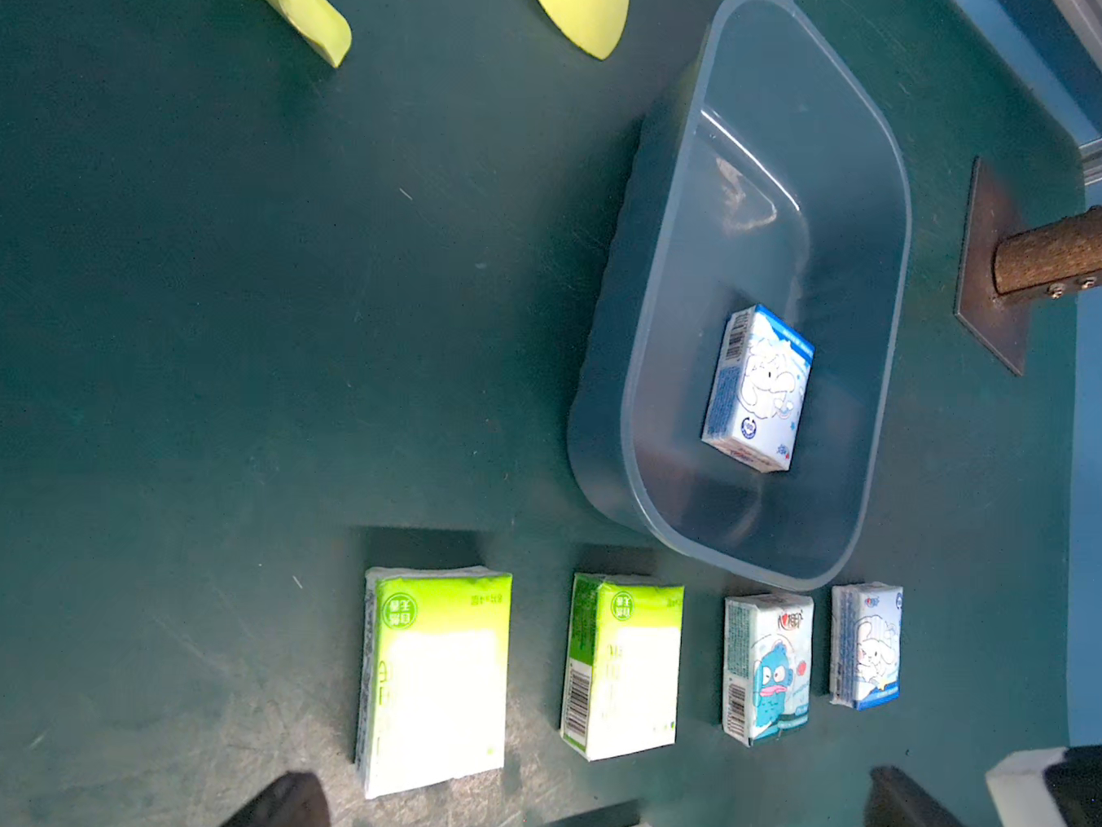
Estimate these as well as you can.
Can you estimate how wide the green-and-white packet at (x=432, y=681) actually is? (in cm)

5.3 centimeters.

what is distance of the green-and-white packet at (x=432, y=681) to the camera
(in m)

0.197 meters.

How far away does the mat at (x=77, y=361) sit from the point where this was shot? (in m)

0.165 meters.

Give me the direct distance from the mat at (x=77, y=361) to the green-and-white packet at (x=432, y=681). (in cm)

14.5 centimeters.

